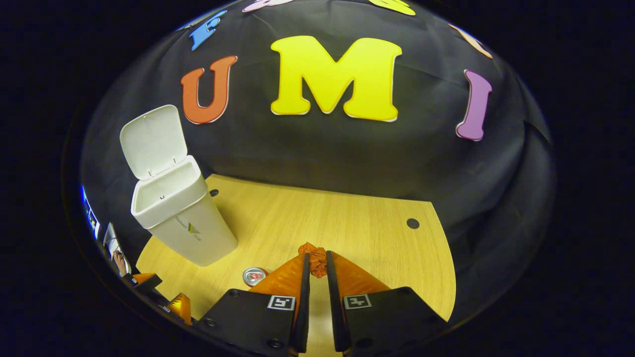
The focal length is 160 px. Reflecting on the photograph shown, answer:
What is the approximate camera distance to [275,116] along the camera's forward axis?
42.1 centimetres

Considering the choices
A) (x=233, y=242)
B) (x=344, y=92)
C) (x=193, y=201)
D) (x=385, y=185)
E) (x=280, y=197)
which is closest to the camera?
(x=193, y=201)

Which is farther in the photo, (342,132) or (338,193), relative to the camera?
(338,193)

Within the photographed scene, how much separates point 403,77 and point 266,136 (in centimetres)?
45.8

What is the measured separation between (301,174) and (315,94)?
312 mm

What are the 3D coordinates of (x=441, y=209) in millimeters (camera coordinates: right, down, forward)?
(565, 140, 554)

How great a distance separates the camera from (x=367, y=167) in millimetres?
500

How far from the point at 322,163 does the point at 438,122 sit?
16.10 inches

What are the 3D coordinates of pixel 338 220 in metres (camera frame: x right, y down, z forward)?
(0.067, 0.142, 0.516)

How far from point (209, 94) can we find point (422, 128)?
28.88 inches

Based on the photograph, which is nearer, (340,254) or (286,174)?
(340,254)

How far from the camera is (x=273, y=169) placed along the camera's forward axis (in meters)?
0.570

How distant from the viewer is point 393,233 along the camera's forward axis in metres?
0.461

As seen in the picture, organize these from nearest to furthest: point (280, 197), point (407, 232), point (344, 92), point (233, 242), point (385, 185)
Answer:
1. point (344, 92)
2. point (233, 242)
3. point (407, 232)
4. point (385, 185)
5. point (280, 197)

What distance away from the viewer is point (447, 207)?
531 millimetres

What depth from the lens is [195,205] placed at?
0.828ft

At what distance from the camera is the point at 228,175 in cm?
64.5

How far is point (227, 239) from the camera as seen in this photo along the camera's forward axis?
1.203 ft

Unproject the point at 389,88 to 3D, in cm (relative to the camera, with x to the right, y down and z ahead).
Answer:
(18.7, -28.3, 31.7)

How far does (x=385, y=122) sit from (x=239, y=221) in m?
0.586

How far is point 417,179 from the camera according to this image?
49.3cm

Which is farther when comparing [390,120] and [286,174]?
[286,174]

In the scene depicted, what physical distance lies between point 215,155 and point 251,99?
0.328 meters
